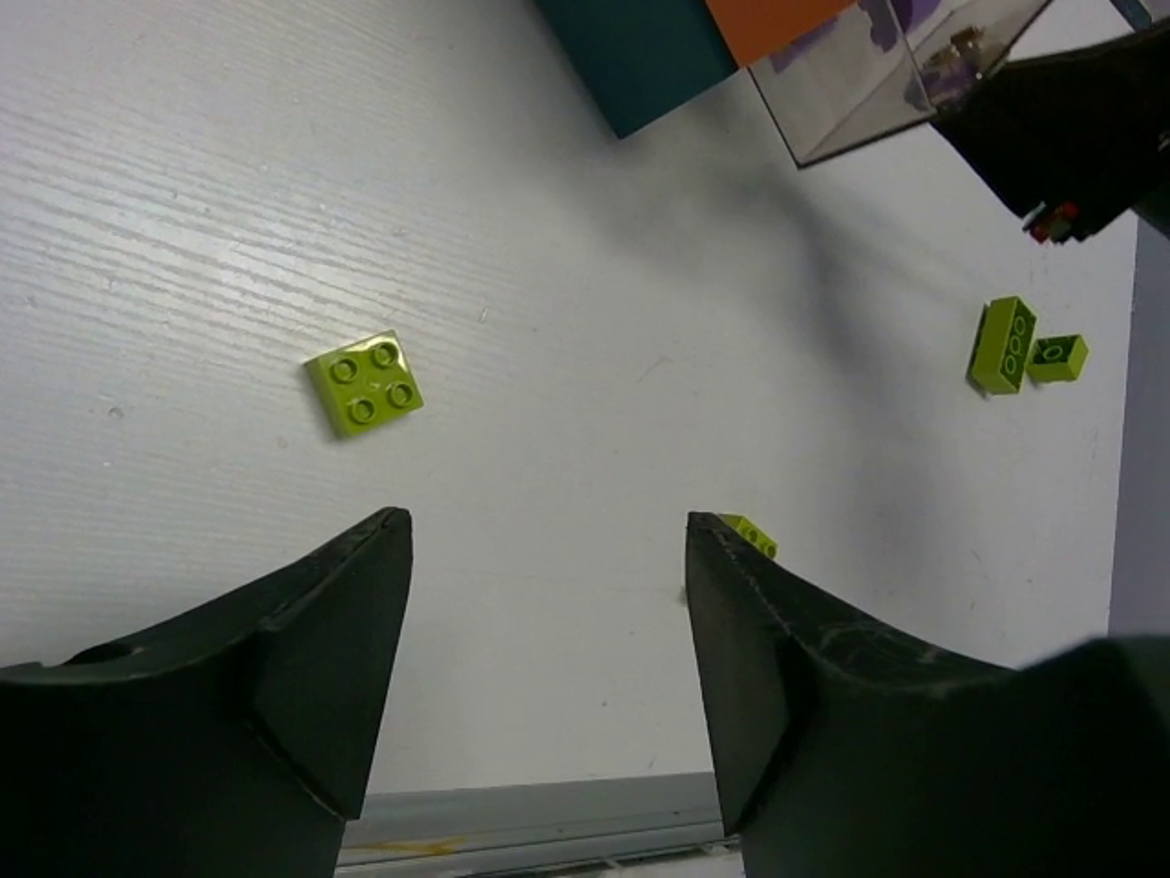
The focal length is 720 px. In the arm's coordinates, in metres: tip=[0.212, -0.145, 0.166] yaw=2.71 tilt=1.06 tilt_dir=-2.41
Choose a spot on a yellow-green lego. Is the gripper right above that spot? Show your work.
Yellow-green lego: pixel (362, 379)
Going straight down, the gripper lands at: (328, 503)
Error right in the image ≈ 0.006 m
Error up in the image ≈ 0.046 m
Image right, in the arm's axes = (cos(yaw), sin(yaw)) = (cos(2.71), sin(2.71)) = (-0.908, 0.418)
Image up, in the arm's axes = (-sin(yaw), cos(yaw)) = (-0.418, -0.908)
Move = error right × image right + error up × image up = 0.006 × (-0.908, 0.418) + 0.046 × (-0.418, -0.908) = (-0.025, -0.039) m
Target = tip + move = (0.212, -0.145) + (-0.025, -0.039) = (0.187, -0.184) m
Distance to move = √((-0.025)² + (-0.039)²) = 0.046 m
Lined up (within 0.02 m)? 0.046 ≥ 0.02, so no
